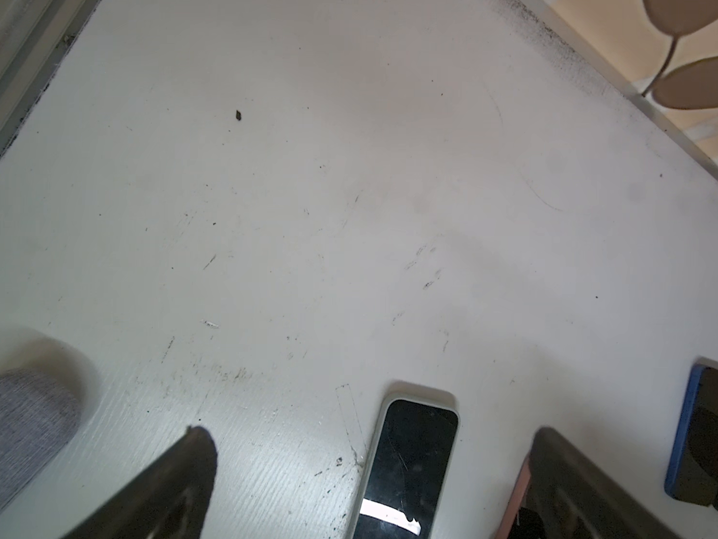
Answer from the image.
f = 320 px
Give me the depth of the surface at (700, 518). 37.1 cm
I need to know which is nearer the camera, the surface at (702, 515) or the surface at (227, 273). the surface at (227, 273)
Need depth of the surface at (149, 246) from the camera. 25.1 cm
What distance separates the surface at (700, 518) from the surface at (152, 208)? 66.3 cm
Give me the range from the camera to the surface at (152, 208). 25.1 cm
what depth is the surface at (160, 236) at 25.2 cm
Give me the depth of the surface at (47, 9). 25.0 cm
